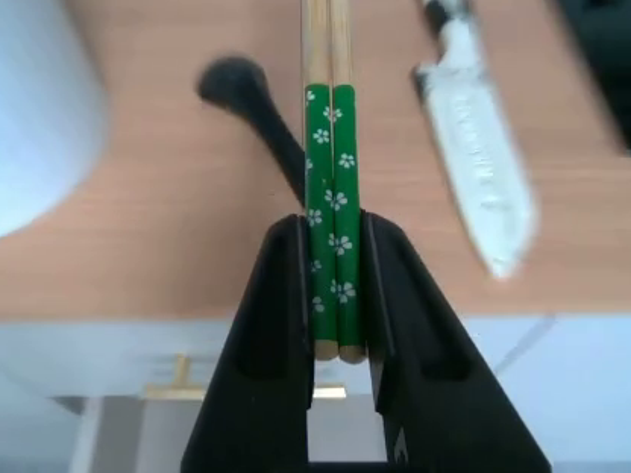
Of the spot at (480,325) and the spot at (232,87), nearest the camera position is the spot at (480,325).
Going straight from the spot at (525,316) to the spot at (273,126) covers 7.5 in.
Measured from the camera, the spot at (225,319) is 10.1 in away.
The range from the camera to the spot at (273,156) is 12.6 in.
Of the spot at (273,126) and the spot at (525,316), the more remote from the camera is the spot at (273,126).
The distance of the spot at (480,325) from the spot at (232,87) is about 8.8 in.
